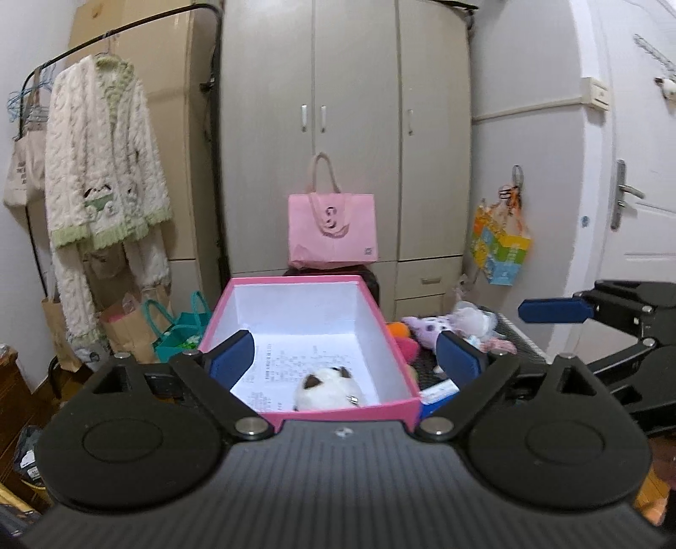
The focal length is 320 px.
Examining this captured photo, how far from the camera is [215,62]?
101.9cm

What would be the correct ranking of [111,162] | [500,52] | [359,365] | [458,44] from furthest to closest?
[458,44]
[500,52]
[111,162]
[359,365]

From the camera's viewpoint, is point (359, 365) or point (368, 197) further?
point (368, 197)

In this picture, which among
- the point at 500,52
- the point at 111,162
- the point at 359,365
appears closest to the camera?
the point at 359,365

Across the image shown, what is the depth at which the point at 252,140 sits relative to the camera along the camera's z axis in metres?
1.068

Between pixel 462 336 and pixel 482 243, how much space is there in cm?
73.9

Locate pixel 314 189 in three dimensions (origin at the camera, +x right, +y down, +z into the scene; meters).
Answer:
(-0.102, -0.274, 1.174)

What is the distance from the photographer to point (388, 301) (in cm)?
140.6

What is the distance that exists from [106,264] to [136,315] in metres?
0.393

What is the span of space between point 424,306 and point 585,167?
0.981 meters

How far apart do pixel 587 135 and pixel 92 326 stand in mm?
1596

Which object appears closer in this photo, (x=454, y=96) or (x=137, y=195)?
(x=137, y=195)

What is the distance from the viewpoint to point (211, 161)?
1.331 m

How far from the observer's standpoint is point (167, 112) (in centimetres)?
104.0

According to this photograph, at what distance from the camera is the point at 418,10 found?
3.288 ft

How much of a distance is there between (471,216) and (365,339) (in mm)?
1108

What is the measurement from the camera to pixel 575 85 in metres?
0.611

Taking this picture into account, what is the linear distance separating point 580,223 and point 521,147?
1.270 feet

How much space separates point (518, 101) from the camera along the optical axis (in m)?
0.917

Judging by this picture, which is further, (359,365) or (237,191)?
(237,191)

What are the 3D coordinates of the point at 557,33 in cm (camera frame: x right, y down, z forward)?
(67.5, -71.1, 60.3)

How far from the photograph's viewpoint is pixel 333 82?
1.058 metres

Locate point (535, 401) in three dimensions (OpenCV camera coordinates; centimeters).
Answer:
(4.7, 3.4, 6.1)
